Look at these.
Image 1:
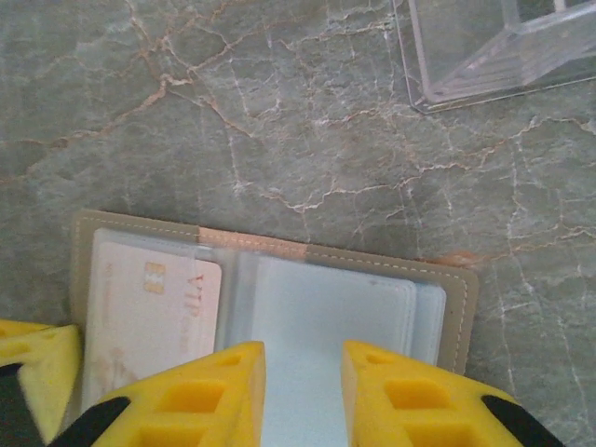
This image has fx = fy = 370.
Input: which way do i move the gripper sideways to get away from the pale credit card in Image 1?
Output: right
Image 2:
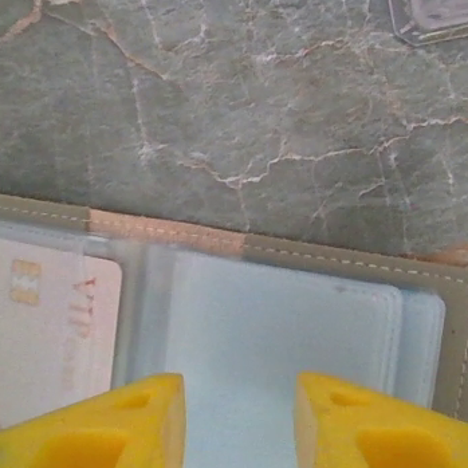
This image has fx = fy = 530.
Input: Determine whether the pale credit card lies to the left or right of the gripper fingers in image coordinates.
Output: left
